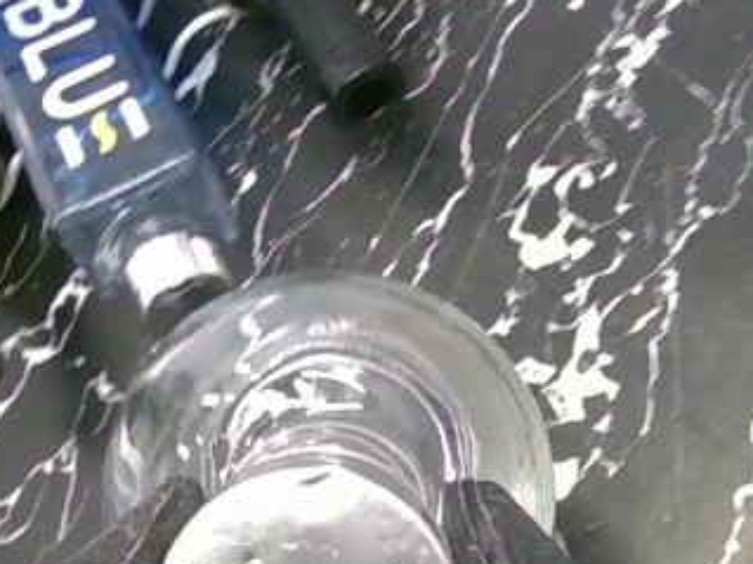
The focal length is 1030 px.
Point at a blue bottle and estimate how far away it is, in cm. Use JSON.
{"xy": [121, 171], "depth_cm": 35.4}
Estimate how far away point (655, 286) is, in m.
0.337
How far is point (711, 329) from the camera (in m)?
0.325
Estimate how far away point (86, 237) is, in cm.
35.8
